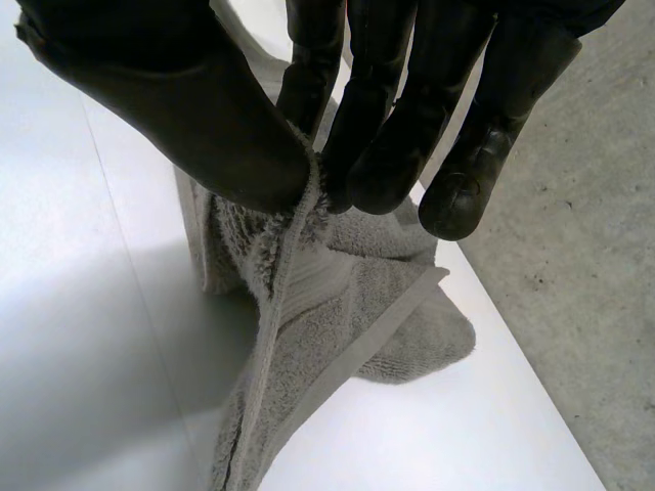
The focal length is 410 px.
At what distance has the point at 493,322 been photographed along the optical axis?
59.4 centimetres

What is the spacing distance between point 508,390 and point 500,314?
0.142m

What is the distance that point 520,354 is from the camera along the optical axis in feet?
1.958

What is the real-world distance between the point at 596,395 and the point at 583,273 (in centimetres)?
16.9

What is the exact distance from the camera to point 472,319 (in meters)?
0.553

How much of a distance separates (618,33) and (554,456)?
1.812ft

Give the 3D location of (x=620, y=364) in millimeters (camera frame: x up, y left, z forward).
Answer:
(-164, -396, 533)

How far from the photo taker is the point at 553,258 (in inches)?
22.81

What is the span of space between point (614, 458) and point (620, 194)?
35.6 cm

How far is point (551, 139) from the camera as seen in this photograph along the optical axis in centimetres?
57.7

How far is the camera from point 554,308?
58.0 cm

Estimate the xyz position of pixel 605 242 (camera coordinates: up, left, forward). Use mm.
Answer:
(-1, -380, 540)

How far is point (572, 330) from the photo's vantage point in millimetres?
566

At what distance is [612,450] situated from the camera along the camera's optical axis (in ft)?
1.776
